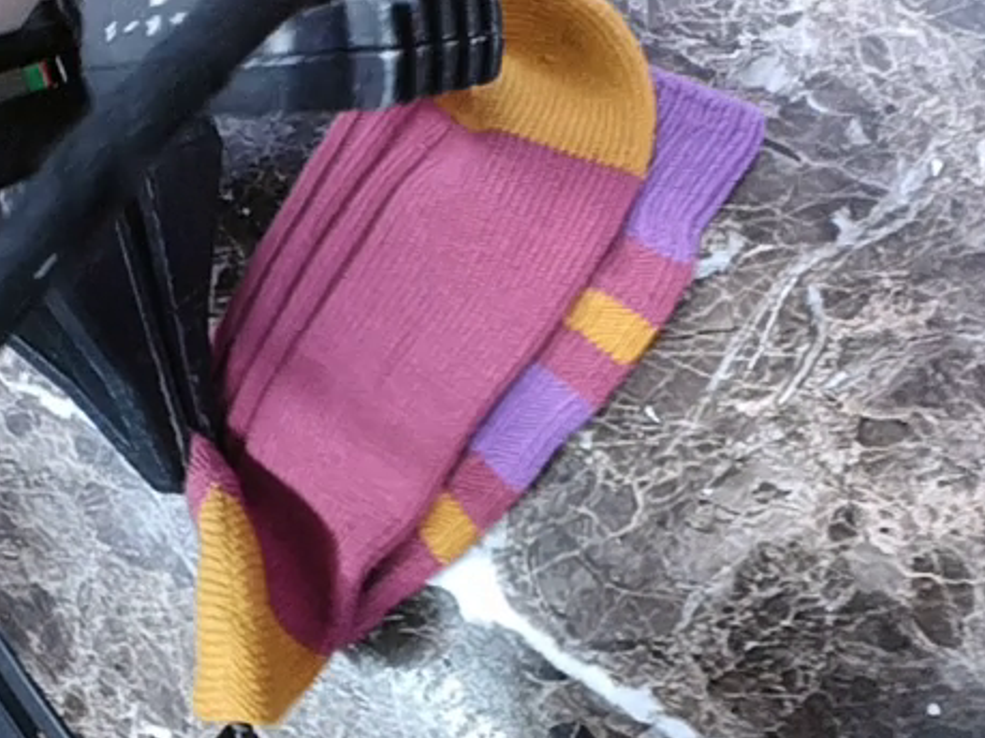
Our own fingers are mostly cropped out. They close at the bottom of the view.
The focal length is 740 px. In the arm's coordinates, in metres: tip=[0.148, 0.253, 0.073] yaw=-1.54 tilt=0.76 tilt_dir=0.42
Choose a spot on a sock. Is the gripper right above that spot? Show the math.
Sock: pixel (400, 318)
Where the gripper would land: (522, 643)
Error right in the image: about -0.024 m
Error up in the image: about 0.067 m
Image right, in the arm's axes = (cos(yaw), sin(yaw)) = (cos(-1.54), sin(-1.54)) = (0.031, -1.000)
Image up, in the arm's axes = (-sin(yaw), cos(yaw)) = (1.000, 0.031)
Move = error right * image right + error up * image up = -0.024 * (0.031, -1.000) + 0.067 * (1.000, 0.031) = (0.066, 0.026) m
New position = tip + move = (0.148, 0.253) + (0.066, 0.026) = (0.214, 0.279) m
Distance to move = sqrt(0.066^2 + 0.026^2) = 0.071 m
Lined up (within 0.02 m)? 0.071 >= 0.02, so no
